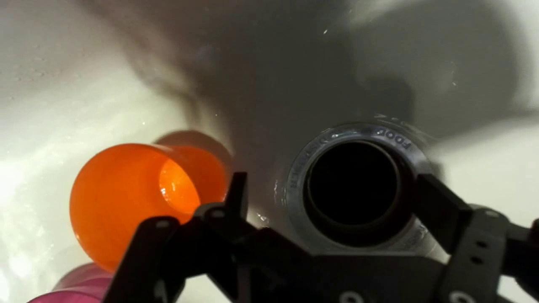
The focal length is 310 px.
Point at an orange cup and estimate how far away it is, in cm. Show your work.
Pixel: (122, 202)
Opposite edges: (74, 233), (202, 149)
Span in pixels = sqrt((202 - 74)^2 + (233 - 149)^2) = 153 px
Real span: about 10.1 cm
Depth = focal length * real span / span in pixels = 310 * 10.1 / 153 = 20.5 cm
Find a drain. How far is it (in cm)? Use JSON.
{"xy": [353, 190], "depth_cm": 24.4}
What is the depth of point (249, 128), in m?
0.244
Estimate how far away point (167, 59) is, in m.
0.243
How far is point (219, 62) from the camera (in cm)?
24.0
